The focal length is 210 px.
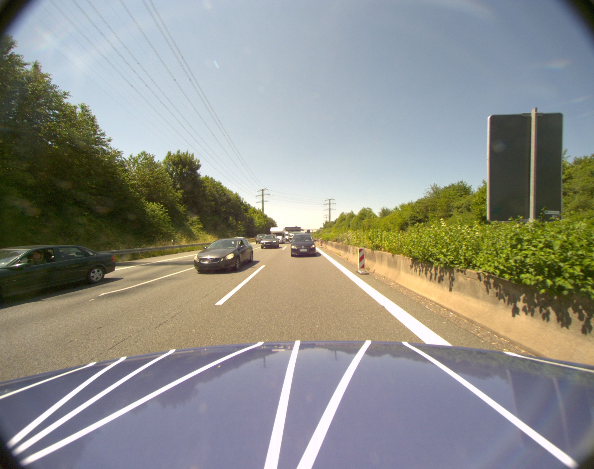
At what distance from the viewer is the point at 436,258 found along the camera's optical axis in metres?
4.41

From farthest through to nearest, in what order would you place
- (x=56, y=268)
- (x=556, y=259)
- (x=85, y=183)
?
1. (x=85, y=183)
2. (x=56, y=268)
3. (x=556, y=259)

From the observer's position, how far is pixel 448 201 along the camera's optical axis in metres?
40.4

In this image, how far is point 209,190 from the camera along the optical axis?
158 feet

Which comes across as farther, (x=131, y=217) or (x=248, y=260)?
(x=131, y=217)

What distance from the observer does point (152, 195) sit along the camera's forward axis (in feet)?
108

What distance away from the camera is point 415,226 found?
47827 millimetres

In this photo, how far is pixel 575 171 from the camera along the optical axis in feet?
75.0

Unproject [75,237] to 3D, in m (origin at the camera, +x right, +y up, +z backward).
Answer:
(-17.12, -0.04, -16.05)

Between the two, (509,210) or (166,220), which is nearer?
(509,210)

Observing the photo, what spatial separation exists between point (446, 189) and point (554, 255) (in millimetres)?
46929

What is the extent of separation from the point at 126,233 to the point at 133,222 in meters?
1.69

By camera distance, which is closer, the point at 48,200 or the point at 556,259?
the point at 556,259

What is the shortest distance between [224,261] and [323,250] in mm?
12800

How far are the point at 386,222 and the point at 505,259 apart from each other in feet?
218

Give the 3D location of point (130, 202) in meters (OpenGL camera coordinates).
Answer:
(-17.97, 3.67, -22.30)

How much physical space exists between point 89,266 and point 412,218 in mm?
53889

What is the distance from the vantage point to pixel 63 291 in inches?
270

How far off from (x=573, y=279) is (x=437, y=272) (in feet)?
6.12

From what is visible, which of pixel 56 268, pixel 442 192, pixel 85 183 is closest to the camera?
pixel 56 268

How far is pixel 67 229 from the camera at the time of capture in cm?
1604

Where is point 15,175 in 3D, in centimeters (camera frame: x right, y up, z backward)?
(-1594, 348, -1177)

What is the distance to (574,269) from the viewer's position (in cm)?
213
